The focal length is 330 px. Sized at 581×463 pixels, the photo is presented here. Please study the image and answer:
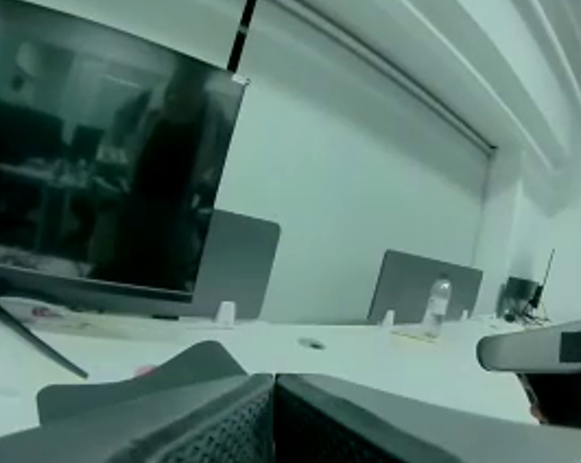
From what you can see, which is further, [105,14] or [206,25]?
[206,25]

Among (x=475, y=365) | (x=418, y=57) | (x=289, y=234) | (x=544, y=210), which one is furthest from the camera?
(x=544, y=210)

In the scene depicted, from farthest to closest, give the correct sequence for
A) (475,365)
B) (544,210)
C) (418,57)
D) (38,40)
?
1. (544,210)
2. (418,57)
3. (475,365)
4. (38,40)

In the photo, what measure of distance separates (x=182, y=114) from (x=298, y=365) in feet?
1.628

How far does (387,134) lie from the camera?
4.503ft

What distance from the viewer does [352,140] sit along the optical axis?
1260 millimetres

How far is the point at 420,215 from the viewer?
5.157 ft

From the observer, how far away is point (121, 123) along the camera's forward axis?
407 mm

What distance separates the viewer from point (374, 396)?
9.4 centimetres

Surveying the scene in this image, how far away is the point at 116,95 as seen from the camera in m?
0.397

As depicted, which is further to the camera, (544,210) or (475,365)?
(544,210)

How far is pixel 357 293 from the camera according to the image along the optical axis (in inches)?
54.23

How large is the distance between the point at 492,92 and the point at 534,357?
1812mm

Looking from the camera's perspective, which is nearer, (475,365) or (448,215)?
(475,365)

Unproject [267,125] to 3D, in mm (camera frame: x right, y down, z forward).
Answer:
(-74, -348, 1043)

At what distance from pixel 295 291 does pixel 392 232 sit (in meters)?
0.554

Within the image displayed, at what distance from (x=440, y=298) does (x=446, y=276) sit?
0.202 m

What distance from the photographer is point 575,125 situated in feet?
7.541

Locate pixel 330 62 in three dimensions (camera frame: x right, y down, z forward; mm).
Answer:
(158, -640, 1154)

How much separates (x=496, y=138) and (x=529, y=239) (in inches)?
30.23

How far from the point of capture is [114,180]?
0.418m

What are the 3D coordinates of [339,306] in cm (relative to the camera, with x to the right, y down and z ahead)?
(20.1, 30.9, 133.3)

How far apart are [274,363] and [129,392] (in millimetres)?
288
